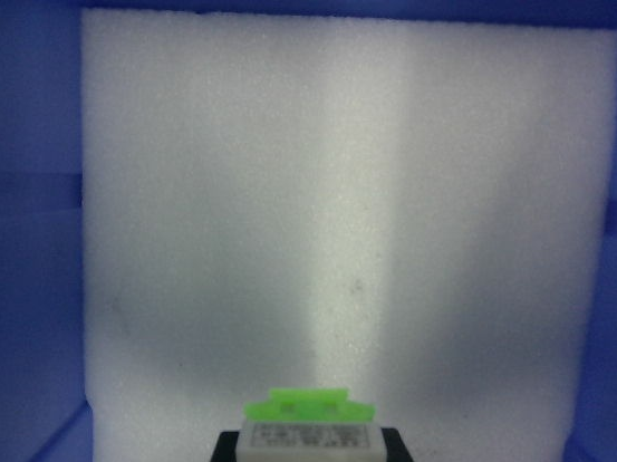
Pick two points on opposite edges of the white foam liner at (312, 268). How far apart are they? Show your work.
True size ≈ 19.4 cm
Edge pixels: (85, 268), (594, 268)
Size in pixels = 594 - 85 = 509 px
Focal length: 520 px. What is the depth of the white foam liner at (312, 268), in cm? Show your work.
Distance = focal length × true size / size in pixels = 520 × 19.4 / 509 = 19.8 cm
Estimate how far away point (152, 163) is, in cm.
19.0
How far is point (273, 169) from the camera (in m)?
0.189
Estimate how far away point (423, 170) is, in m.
0.187
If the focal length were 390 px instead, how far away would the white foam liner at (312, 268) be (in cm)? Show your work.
Distance = focal length × true size / size in pixels = 390 × 19.4 / 509 = 14.9 cm
